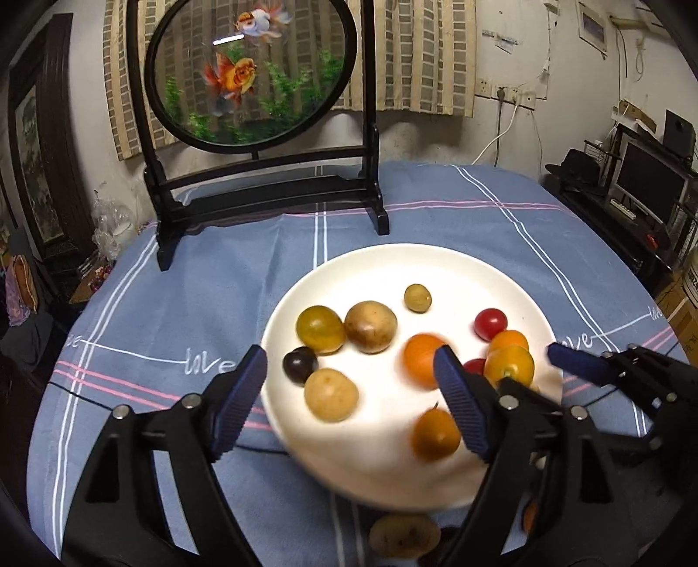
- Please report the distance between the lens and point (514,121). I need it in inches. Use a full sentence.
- Measured from the camera, point (514,121) is 34.3 in away.
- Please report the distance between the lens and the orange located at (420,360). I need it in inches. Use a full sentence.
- Measured from the camera, the orange located at (420,360) is 7.0 in away.
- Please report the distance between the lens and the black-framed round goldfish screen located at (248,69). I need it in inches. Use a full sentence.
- Measured from the camera, the black-framed round goldfish screen located at (248,69) is 10.2 in away.
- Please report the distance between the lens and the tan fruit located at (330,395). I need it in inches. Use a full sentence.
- Measured from the camera, the tan fruit located at (330,395) is 6.5 in away.
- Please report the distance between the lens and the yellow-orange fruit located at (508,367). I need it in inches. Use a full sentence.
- Measured from the camera, the yellow-orange fruit located at (508,367) is 5.6 in away.
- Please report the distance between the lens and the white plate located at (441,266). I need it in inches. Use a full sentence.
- Measured from the camera, the white plate located at (441,266) is 11.1 in away.
